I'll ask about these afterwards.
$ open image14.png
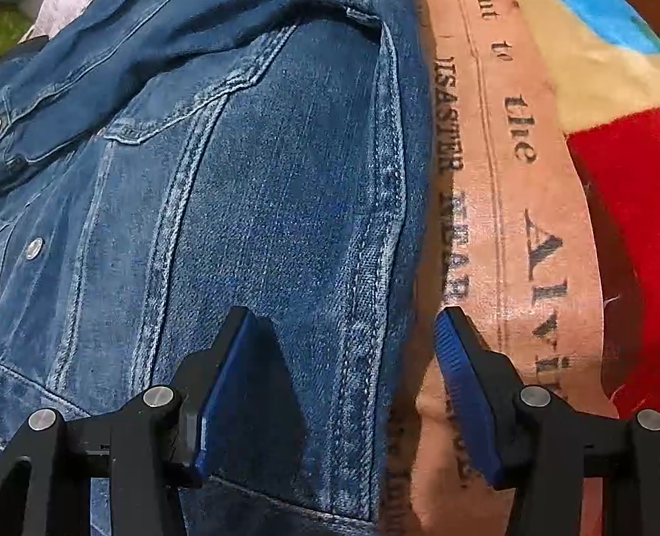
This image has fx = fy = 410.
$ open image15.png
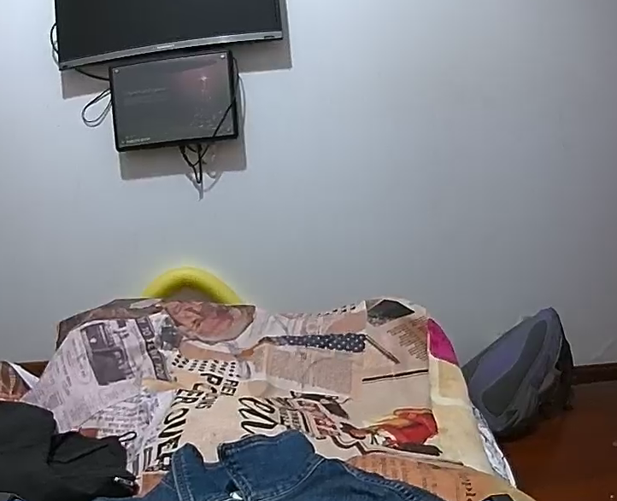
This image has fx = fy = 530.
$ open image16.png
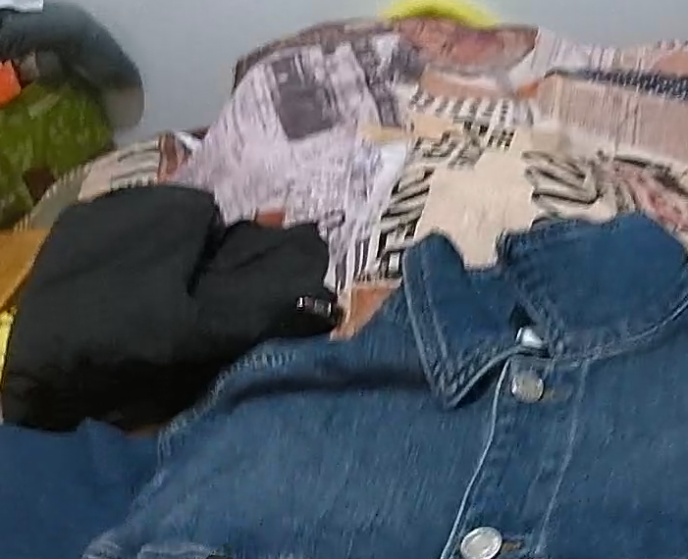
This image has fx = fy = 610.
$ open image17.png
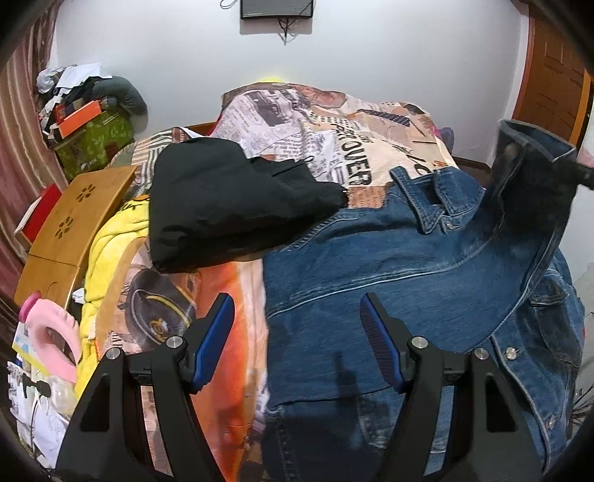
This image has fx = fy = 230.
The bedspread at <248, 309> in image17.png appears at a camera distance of 27.2 cm.
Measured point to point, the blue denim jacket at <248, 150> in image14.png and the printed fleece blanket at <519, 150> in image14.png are 9.9 cm apart.
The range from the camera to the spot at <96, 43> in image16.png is 152.7 cm.
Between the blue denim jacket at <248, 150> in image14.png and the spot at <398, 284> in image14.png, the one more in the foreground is the spot at <398, 284> in image14.png.
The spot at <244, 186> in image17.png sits 29.0 cm from the camera.
